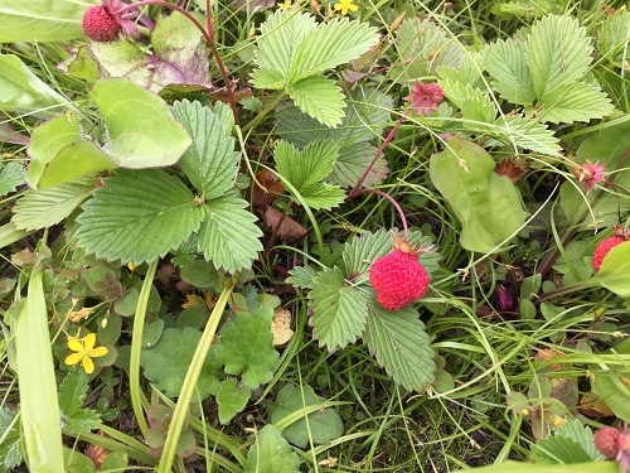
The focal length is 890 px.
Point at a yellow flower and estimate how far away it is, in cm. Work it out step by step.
Pixel: (85, 352)
Opposite edges: (66, 357), (106, 351)
Span in pixels = √((106 − 66)² + (357 − 351)²) = 40 px
True span ≈ 1.1 cm
Distance = focal length × true span / span in pixels = 890 × 1.1 / 40 = 24.5 cm
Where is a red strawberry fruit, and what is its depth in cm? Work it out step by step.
Pixel: (398, 275)
Opposite edges: (392, 309), (406, 241)
Span in pixels = √((406 − 392)² + (309 − 241)²) = 69 px
True span ≈ 1.8 cm
Distance = focal length × true span / span in pixels = 890 × 1.8 / 69 = 23.2 cm
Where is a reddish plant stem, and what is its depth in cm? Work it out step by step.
Pixel: (378, 155)
Opposite edges: (349, 198), (410, 107)
Span in pixels = √((410 − 349)² + (198 − 107)²) = 110 px
True span ≈ 3.2 cm
Distance = focal length × true span / span in pixels = 890 × 3.2 / 110 = 25.9 cm
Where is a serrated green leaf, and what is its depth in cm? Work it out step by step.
Pixel: (137, 216)
Opposite edges: (76, 233), (193, 202)
Span in pixels = √((193 − 76)² + (233 − 202)²) = 121 px
True span ≈ 3.2 cm
Distance = focal length × true span / span in pixels = 890 × 3.2 / 121 = 23.5 cm
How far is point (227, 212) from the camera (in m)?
0.238
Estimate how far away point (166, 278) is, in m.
0.259
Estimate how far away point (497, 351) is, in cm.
25.1
